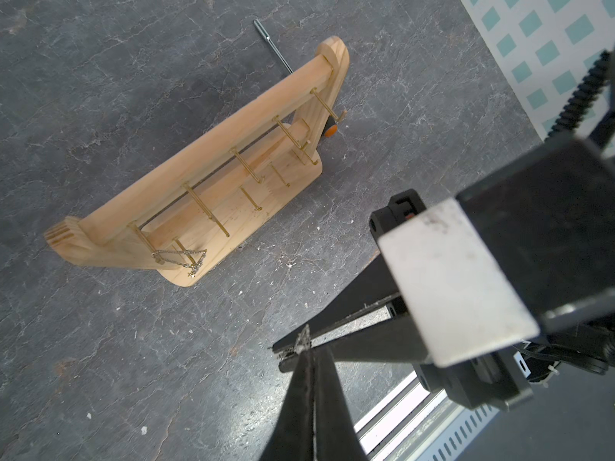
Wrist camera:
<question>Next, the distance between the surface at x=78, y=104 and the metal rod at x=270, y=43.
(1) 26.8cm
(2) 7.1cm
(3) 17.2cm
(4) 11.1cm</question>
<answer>(1) 26.8cm</answer>
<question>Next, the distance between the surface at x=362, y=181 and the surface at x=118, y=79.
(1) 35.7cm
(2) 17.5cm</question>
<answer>(1) 35.7cm</answer>
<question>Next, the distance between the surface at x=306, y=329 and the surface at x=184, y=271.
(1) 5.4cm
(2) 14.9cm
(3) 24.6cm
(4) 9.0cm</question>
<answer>(3) 24.6cm</answer>
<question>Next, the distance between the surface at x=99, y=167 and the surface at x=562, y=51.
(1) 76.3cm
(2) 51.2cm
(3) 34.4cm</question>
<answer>(1) 76.3cm</answer>
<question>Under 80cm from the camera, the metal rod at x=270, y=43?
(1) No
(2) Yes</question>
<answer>(2) Yes</answer>
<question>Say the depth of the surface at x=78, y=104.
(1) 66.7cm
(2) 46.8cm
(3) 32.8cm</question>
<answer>(3) 32.8cm</answer>
